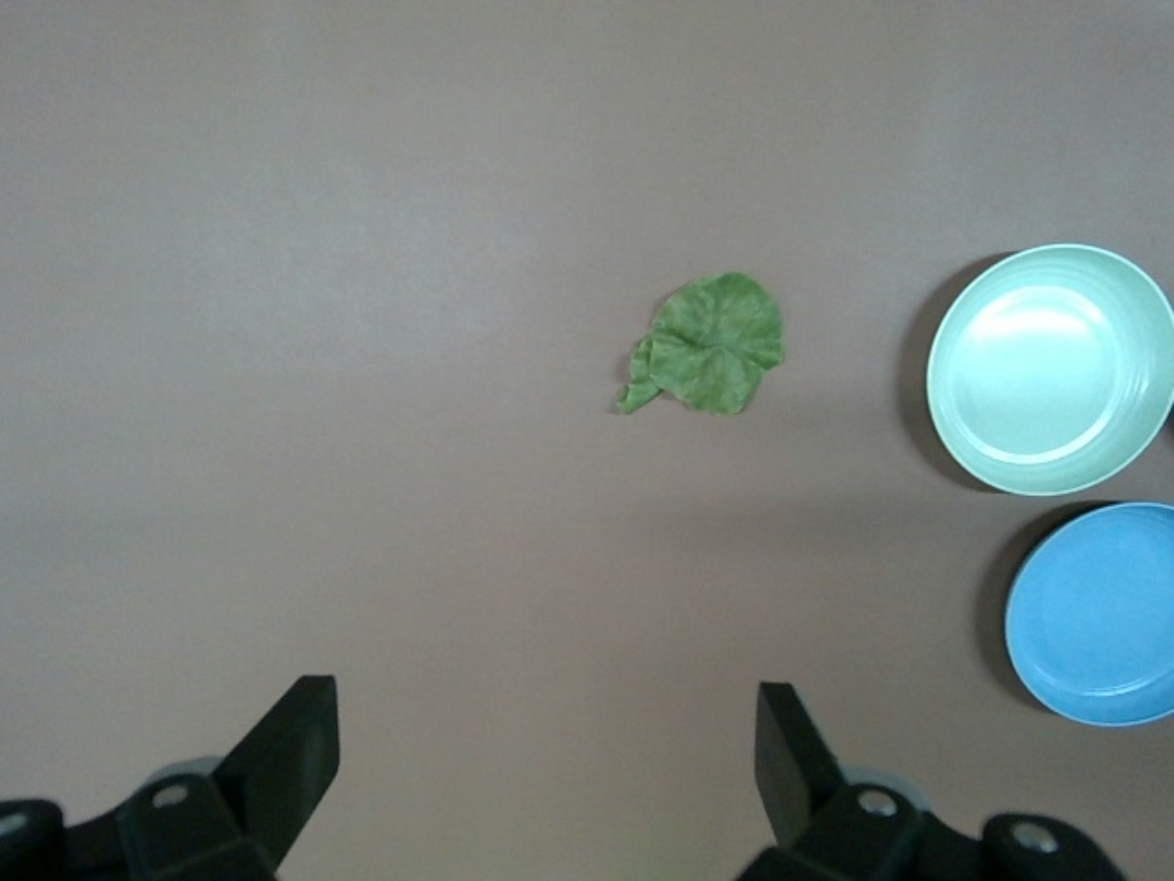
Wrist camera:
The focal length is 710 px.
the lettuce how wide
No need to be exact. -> My estimate is 5 inches.
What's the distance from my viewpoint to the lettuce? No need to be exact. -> The camera is 23 inches from the lettuce.
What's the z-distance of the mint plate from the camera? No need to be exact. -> The depth is 23 inches.
